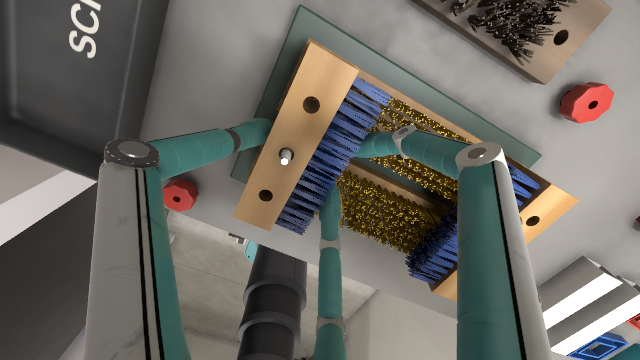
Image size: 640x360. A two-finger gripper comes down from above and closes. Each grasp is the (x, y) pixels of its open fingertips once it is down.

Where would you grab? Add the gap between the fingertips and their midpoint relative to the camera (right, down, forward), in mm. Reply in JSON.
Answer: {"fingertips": [[554, 131], [598, 66]], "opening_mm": 53, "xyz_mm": [208, -64, 210]}

